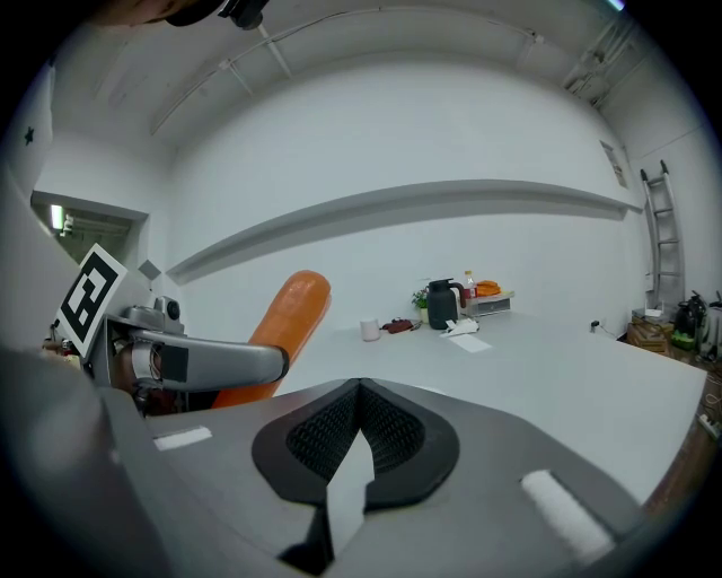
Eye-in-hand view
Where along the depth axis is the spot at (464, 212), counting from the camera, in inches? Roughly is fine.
34 in.
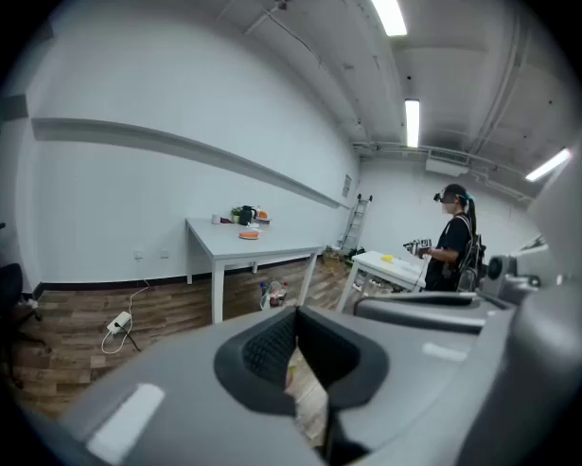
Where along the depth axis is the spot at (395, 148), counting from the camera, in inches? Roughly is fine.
101 in.
